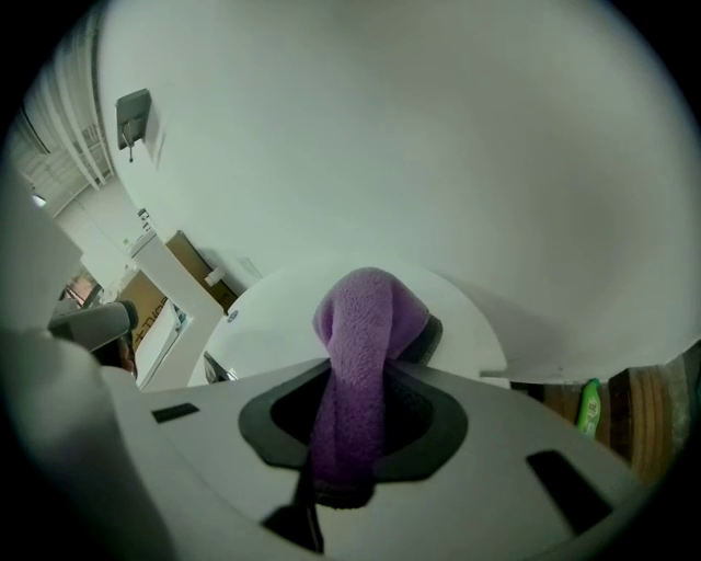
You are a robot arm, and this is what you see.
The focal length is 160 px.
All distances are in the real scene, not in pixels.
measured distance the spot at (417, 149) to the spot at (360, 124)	5.7 cm
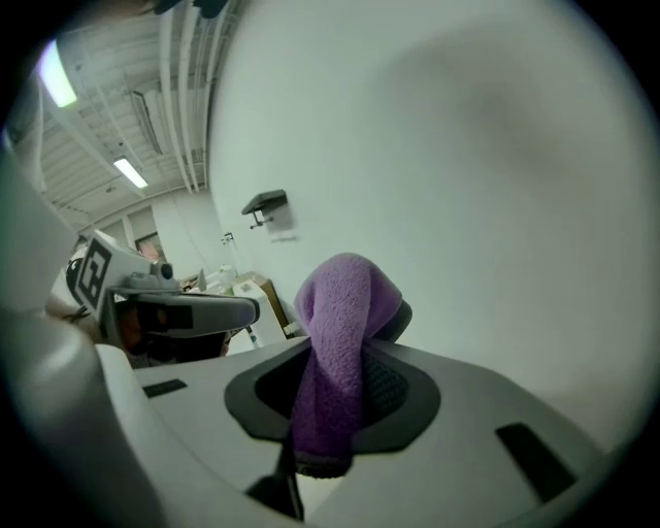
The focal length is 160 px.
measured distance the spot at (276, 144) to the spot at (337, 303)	55.5 cm
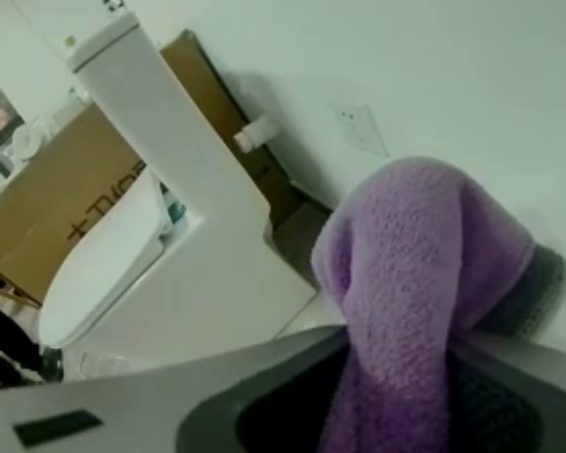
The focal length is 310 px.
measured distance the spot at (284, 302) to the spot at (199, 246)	26.6 cm
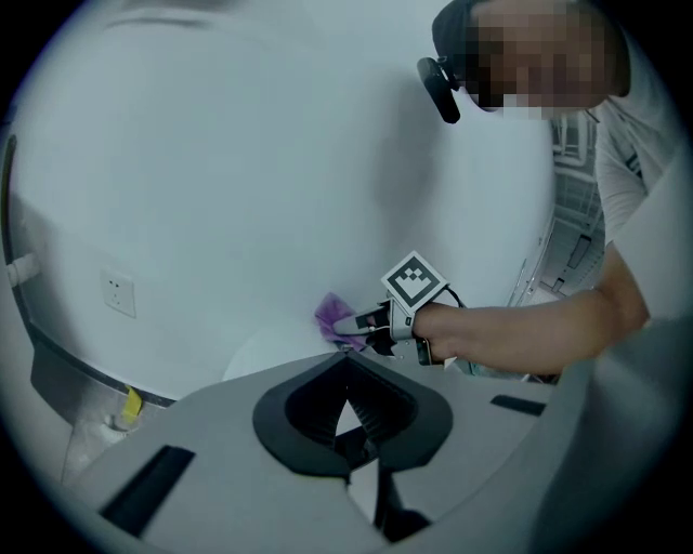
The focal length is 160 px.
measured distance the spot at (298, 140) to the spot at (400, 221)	23.0 cm
